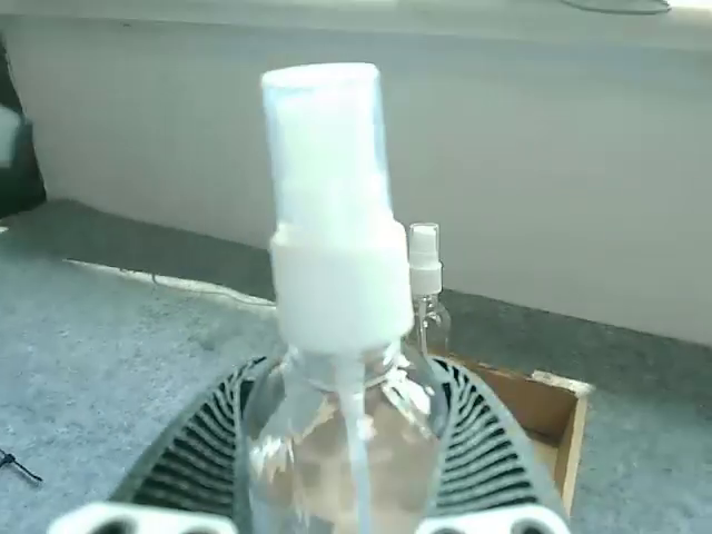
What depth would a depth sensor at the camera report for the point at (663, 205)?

407 mm

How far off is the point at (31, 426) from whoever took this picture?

354 mm

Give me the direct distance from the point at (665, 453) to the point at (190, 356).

364 mm

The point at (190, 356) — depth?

423 mm

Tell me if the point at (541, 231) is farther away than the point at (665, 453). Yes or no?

yes

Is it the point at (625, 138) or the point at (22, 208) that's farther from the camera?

the point at (22, 208)

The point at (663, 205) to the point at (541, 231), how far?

97 mm

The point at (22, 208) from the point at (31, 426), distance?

456 mm

